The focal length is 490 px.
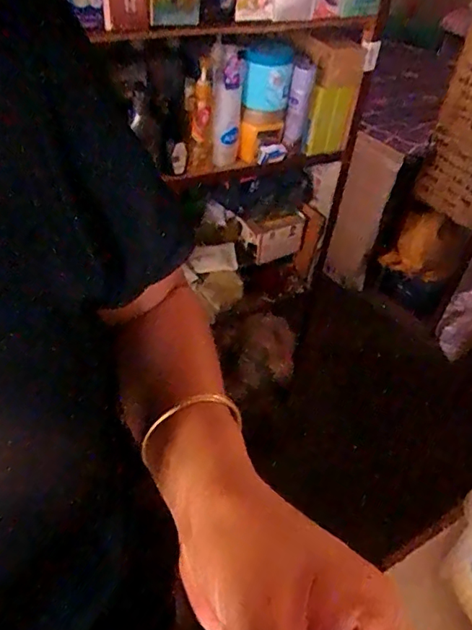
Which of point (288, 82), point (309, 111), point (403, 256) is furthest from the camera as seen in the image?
point (403, 256)

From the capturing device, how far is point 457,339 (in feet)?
6.873

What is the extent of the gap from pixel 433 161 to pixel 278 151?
3.421 feet

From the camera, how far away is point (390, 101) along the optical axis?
199.8 centimetres

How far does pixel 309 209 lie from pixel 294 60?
44.4cm

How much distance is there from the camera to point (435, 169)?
5.948 ft

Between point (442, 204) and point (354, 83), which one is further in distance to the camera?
point (442, 204)

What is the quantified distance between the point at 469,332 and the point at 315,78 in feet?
4.911

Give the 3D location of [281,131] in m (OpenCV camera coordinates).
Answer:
(0.094, -0.384, 1.019)

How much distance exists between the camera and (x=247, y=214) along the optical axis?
124.9cm

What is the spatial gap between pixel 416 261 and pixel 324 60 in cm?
130.8

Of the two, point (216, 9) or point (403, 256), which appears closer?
point (216, 9)

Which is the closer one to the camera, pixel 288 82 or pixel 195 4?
pixel 195 4

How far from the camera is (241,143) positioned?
3.309ft

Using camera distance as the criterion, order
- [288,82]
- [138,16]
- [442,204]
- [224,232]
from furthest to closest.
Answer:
[442,204], [224,232], [288,82], [138,16]

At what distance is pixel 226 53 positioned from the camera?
88.3 centimetres

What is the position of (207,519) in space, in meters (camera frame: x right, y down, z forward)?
(-0.011, 0.080, 0.191)

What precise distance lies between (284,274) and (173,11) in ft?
2.583

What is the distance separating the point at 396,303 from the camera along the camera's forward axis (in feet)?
7.296

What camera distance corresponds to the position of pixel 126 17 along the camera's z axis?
771mm

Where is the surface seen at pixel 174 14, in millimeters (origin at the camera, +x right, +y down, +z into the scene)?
(-97, -471, 764)

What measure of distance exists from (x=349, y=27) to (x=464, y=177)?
983mm

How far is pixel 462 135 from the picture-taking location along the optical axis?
5.468 feet
